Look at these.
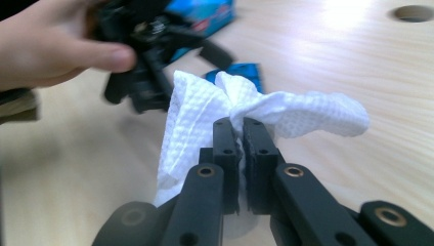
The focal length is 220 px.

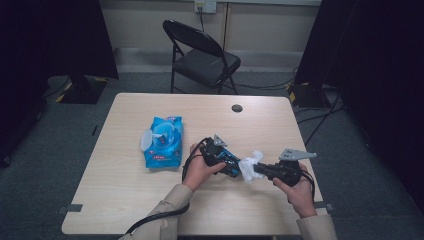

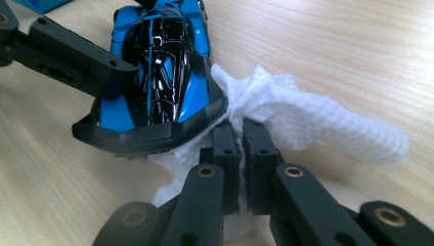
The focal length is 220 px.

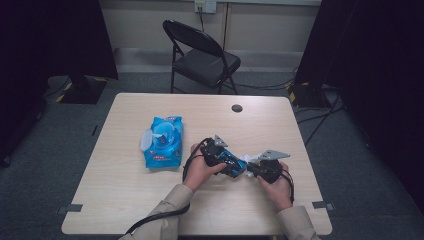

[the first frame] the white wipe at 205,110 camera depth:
102 mm
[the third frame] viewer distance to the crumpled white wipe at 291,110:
85 mm
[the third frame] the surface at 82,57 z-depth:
88 mm
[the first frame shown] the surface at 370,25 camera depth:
296 mm
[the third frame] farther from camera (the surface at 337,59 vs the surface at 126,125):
the surface at 337,59
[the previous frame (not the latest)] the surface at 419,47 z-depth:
152 mm
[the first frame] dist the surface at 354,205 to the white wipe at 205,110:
136 mm
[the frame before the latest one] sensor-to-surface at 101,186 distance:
116 mm
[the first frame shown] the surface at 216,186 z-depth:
59 mm
